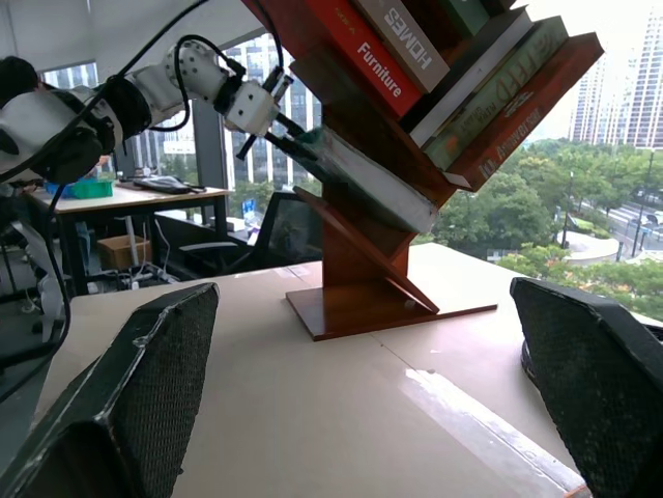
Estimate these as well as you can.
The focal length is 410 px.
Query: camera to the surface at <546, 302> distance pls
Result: 8.6 cm
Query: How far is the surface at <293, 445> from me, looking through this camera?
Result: 35.4 cm
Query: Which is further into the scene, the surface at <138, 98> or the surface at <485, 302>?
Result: The surface at <485, 302>
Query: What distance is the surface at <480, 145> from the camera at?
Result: 49.0 cm
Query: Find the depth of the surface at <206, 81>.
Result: 46.5 cm
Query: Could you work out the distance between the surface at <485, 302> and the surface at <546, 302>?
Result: 59.2 cm
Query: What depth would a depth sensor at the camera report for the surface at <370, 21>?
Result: 41.8 cm
